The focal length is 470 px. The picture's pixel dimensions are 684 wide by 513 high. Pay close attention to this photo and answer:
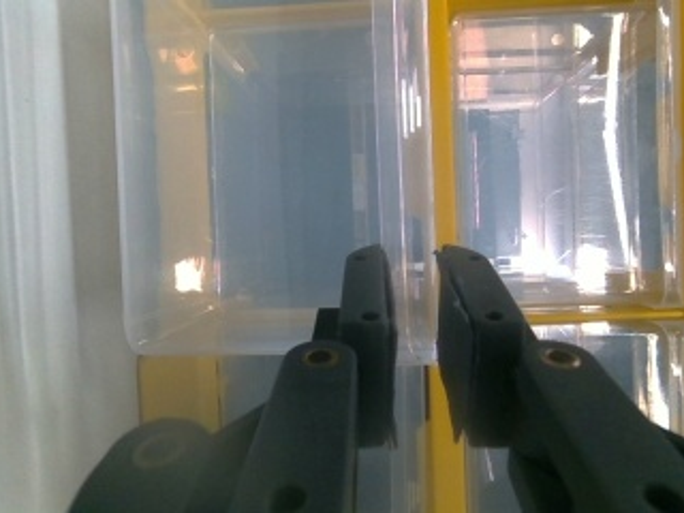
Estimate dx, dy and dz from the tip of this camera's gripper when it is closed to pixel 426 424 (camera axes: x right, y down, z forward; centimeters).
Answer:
(1.5, 5.6, 6.0)

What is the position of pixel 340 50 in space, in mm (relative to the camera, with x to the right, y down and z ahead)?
(0, -72, 163)

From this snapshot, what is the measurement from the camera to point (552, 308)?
0.170 m

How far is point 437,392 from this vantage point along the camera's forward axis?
0.169 m

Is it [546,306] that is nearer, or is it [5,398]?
[5,398]

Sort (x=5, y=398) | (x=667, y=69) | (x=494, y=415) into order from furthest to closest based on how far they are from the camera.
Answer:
(x=667, y=69) > (x=5, y=398) > (x=494, y=415)

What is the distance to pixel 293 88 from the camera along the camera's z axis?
0.162m

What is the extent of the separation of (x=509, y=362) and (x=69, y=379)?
0.128 meters

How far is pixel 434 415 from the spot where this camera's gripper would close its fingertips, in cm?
8.0

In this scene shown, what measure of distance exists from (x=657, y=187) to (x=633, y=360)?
0.067m

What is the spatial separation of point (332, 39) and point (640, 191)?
0.128 metres

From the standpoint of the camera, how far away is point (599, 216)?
171 millimetres

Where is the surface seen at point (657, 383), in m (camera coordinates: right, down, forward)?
(0.121, 0.049, 0.169)

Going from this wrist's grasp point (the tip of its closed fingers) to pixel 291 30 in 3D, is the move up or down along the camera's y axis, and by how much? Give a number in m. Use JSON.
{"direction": "up", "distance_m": 0.085}

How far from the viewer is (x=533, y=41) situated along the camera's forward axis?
172mm

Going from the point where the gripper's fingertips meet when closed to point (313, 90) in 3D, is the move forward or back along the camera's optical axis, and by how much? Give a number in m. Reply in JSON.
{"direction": "forward", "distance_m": 0.050}

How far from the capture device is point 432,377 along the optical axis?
17.0 centimetres

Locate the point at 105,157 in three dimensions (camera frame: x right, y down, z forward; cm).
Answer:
(-7.8, -3.3, 15.8)

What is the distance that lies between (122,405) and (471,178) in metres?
0.149

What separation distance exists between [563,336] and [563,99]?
0.297 ft

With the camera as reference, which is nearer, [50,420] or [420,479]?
[50,420]

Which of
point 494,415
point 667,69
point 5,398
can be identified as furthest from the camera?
point 667,69

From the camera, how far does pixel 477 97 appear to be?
0.576ft

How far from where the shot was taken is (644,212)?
16.9cm

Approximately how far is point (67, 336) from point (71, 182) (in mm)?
46

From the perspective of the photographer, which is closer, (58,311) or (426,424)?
(58,311)

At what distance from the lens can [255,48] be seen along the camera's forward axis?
16.5 cm
